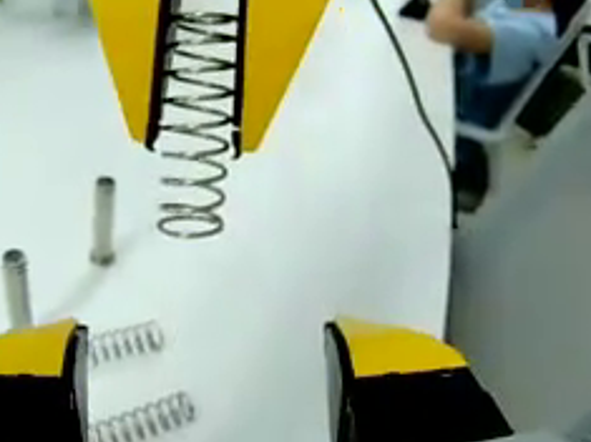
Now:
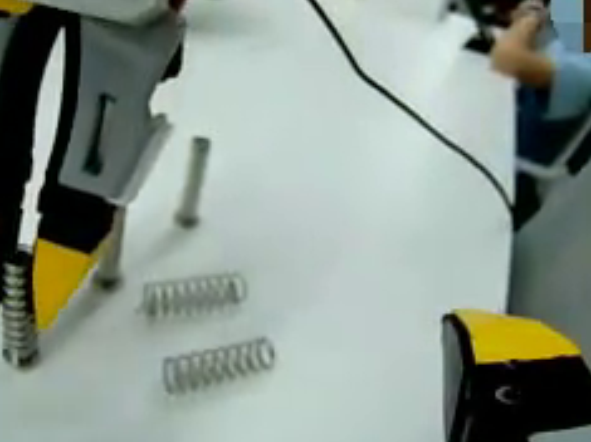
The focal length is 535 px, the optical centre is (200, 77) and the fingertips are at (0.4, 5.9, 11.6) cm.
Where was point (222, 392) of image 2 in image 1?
out of view
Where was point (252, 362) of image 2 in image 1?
[170, 421]
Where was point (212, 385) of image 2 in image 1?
out of view
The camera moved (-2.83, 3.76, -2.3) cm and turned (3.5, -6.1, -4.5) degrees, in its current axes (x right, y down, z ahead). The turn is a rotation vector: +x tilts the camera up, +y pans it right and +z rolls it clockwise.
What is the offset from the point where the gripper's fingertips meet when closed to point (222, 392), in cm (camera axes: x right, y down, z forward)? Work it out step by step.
Same point in image 1: out of view, so can't triangulate
Estimated depth ≈ 21.1 cm
Right of the camera ≈ 1.0 cm
Down from the camera ≈ 14.2 cm
Offset = (right, down, depth) - fingertips = (1.0, 14.2, 21.1) - (0.4, 5.9, 11.6) = (0.6, 8.3, 9.5) cm
Between the fingers? no
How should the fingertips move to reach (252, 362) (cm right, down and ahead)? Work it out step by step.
Same point in image 1: (170, 421)
Lens distortion: too large to triangulate
Estimated depth ≈ 23.0 cm
Right of the camera ≈ 2.5 cm
Down from the camera ≈ 13.8 cm
Offset = (right, down, depth) - fingertips = (2.5, 13.8, 23.0) - (0.4, 5.9, 11.6) = (2.1, 7.9, 11.4) cm
Between the fingers? no
